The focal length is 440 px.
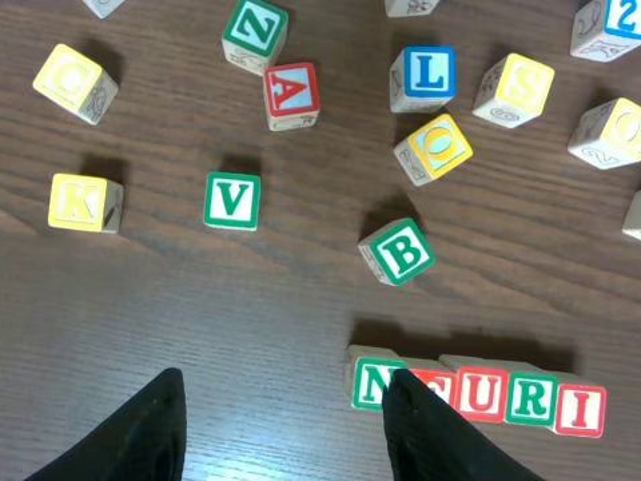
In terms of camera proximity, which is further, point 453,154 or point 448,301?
point 448,301

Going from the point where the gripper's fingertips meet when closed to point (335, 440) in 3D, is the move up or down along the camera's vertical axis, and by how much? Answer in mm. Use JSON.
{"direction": "down", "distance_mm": 94}

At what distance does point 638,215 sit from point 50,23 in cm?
39.5

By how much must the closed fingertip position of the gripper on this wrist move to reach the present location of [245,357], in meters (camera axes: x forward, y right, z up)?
(0.176, -0.039, -0.040)

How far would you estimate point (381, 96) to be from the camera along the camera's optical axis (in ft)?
0.94

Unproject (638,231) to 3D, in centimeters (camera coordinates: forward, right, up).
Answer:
(29.2, 20.1, 0.6)

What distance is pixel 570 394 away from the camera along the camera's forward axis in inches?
10.50

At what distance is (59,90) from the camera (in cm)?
23.0

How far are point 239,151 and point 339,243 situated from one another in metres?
0.09

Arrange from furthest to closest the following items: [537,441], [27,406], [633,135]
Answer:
[537,441], [633,135], [27,406]

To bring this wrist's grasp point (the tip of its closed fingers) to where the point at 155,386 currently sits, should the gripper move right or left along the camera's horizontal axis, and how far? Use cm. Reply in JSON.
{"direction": "left", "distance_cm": 2.2}

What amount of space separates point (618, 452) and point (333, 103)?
297mm

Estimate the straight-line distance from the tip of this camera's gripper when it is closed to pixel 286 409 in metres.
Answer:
0.19

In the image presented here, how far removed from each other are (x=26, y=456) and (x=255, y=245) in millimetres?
194

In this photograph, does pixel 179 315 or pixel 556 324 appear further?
pixel 556 324

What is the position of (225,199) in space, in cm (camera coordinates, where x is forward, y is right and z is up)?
(24.1, -5.4, 2.3)

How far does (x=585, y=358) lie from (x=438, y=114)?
18.8cm

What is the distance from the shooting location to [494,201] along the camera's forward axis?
0.29 m

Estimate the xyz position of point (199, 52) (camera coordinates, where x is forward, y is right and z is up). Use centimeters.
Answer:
(27.0, -7.7, 12.0)

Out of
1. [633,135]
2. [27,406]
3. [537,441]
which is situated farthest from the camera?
[537,441]

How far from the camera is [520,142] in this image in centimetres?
29.7

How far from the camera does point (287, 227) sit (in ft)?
0.90

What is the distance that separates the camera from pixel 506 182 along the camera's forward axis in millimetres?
295

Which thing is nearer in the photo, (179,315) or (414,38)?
(179,315)

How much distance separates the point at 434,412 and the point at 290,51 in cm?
25.6

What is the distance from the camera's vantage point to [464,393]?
258mm

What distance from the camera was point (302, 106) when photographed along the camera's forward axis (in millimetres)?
248
